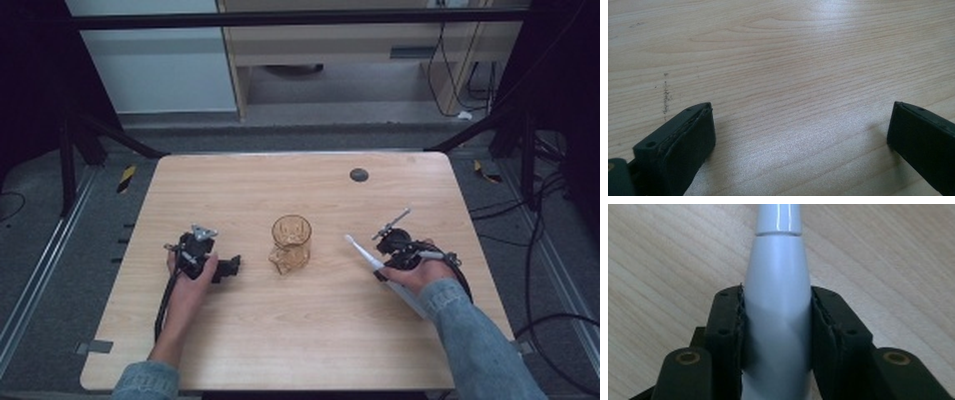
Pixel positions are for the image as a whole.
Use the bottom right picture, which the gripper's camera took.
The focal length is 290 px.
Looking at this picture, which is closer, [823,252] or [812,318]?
[812,318]

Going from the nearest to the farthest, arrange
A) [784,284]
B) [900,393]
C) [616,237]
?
[900,393] < [784,284] < [616,237]

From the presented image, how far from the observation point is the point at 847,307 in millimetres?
89

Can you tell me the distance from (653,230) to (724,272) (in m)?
0.037

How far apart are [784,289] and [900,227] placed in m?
0.072

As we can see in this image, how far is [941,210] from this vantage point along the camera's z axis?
132 mm

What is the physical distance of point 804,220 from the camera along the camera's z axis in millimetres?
128

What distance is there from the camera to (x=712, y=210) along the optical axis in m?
0.125

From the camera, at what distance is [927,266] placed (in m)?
0.131

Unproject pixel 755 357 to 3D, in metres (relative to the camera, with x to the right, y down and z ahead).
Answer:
(-0.008, 0.017, 0.090)

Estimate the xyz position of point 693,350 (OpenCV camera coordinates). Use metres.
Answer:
(-0.022, 0.012, 0.071)

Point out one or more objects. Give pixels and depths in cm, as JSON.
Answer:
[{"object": "toothbrush", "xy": [776, 306], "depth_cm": 8.7}]

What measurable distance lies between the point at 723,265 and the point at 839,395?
73 mm

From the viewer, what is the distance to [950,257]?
0.132 metres

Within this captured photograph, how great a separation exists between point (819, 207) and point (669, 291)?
2.94 inches

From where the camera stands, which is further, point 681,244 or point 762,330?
point 681,244

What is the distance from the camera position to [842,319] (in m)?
0.082

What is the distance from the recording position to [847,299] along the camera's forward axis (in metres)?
0.129
